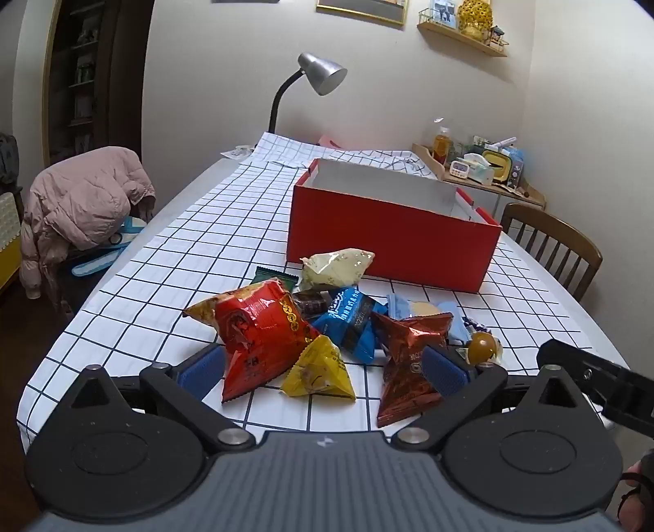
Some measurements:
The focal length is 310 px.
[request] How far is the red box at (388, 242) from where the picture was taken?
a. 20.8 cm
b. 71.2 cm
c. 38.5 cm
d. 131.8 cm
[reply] c. 38.5 cm
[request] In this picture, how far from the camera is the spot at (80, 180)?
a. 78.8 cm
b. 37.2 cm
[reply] a. 78.8 cm
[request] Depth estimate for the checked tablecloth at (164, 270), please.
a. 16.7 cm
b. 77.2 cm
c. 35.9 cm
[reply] c. 35.9 cm
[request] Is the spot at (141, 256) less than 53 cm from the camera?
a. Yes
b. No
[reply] a. Yes
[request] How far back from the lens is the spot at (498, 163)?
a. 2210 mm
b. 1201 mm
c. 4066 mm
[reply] b. 1201 mm
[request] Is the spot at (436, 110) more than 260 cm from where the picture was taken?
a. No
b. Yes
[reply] a. No
